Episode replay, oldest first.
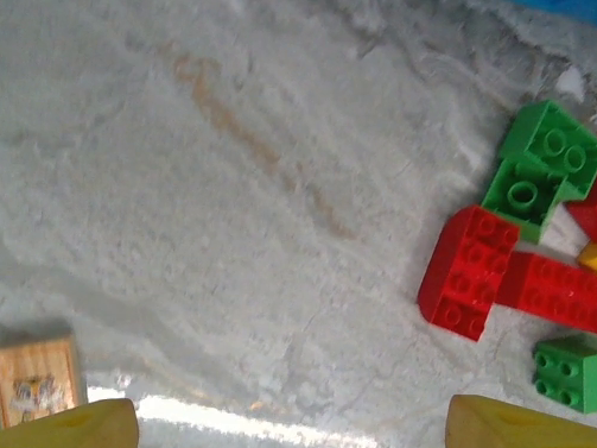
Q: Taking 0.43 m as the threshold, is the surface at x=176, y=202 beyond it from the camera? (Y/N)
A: N
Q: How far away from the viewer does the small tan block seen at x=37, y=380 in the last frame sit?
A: 0.180 m
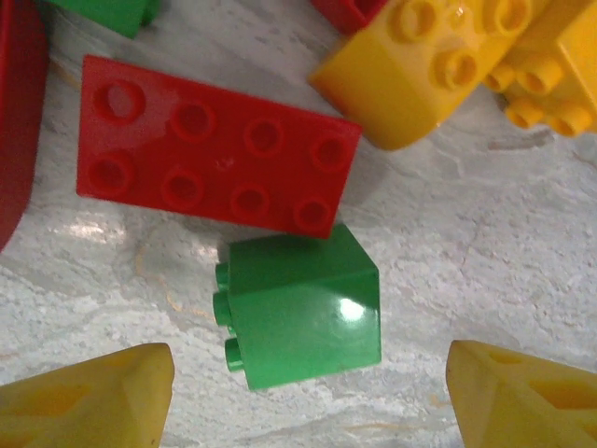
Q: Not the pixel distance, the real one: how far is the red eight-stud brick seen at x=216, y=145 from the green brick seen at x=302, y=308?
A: 0.045 m
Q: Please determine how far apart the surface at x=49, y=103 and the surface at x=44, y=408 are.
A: 0.072 m
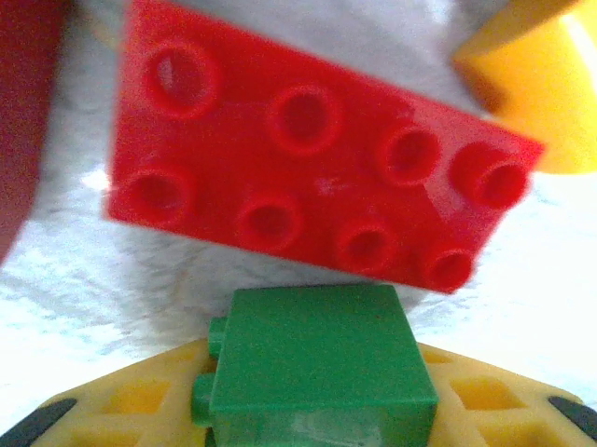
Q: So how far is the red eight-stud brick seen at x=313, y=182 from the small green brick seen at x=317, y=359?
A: 0.034 m
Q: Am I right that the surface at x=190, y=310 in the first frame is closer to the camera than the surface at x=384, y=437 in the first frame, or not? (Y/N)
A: Y
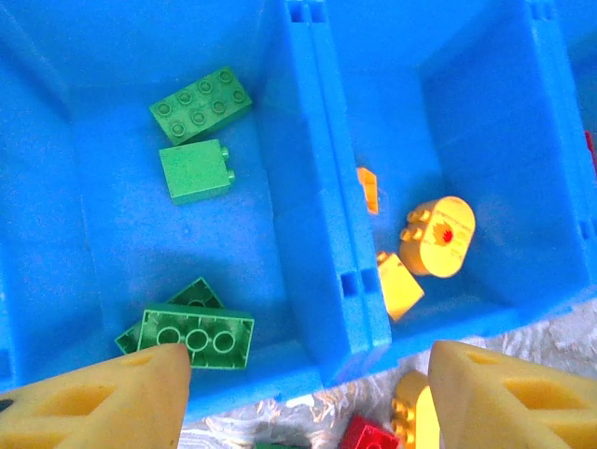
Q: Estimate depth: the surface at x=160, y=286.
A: 0.251 m
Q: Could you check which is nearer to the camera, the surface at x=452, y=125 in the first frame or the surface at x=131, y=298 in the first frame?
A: The surface at x=131, y=298 in the first frame
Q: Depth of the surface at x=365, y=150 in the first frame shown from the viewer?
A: 0.237 m
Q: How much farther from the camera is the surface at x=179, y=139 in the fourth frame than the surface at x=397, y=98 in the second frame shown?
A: 0.156 m
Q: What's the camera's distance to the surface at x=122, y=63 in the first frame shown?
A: 0.200 m
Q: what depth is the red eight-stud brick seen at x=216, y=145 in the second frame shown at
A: 0.086 m
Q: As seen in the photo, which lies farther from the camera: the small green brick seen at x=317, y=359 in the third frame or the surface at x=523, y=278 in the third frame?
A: The surface at x=523, y=278 in the third frame
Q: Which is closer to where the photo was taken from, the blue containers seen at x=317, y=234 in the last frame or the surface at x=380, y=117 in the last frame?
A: The blue containers seen at x=317, y=234 in the last frame
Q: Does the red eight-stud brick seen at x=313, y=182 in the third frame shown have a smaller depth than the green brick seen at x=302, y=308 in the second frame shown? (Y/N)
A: Y
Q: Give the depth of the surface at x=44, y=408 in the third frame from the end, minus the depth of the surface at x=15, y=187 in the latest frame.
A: -0.095 m
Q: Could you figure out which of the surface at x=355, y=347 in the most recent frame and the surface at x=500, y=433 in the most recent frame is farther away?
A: The surface at x=355, y=347 in the most recent frame
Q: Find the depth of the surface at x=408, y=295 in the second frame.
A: 0.137 m
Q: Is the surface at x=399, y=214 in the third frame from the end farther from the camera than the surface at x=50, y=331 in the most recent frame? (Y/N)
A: N
